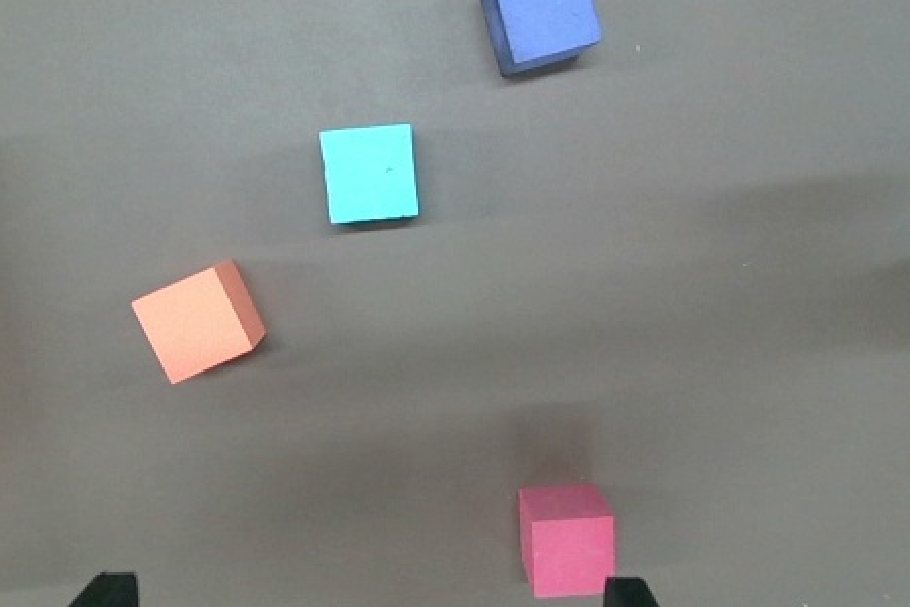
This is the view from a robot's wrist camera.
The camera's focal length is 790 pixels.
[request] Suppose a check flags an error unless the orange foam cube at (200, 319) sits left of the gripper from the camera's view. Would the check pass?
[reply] Yes
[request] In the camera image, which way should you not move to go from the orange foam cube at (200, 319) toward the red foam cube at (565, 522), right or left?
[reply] Left
